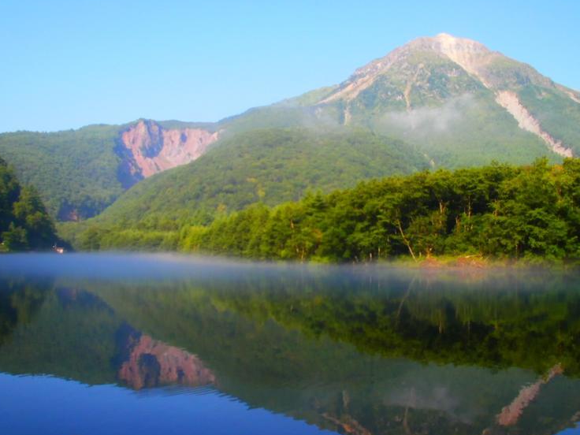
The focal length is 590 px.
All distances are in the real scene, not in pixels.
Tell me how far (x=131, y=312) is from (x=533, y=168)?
51441mm

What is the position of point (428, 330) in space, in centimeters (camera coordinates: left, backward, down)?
(-679, -2885, 556)

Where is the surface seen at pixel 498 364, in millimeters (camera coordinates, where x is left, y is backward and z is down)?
(-7560, -21257, 5334)

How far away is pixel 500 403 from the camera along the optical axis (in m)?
16.5

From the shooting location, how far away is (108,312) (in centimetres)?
3871

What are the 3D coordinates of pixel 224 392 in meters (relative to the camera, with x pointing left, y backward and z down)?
(2.02, -18.42, 5.46)

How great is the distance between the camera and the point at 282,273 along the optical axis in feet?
260

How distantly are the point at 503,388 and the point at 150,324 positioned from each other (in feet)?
69.4

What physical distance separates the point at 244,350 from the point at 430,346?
7899 millimetres

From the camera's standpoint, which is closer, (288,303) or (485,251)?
(288,303)

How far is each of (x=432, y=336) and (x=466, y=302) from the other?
43.0 ft

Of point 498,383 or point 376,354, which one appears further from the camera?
point 376,354

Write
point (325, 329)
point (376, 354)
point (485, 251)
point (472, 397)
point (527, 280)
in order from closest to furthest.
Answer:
point (472, 397), point (376, 354), point (325, 329), point (527, 280), point (485, 251)

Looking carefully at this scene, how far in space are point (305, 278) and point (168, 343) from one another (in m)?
42.1

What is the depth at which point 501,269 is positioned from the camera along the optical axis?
64923 millimetres

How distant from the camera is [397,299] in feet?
140

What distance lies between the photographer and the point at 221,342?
1073 inches

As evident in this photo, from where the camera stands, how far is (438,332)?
1110 inches

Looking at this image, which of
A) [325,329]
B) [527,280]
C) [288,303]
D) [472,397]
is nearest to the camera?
[472,397]

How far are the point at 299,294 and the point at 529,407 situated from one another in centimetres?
3380

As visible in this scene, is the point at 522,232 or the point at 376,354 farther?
the point at 522,232

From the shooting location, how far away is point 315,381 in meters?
19.6

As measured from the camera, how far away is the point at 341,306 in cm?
3963
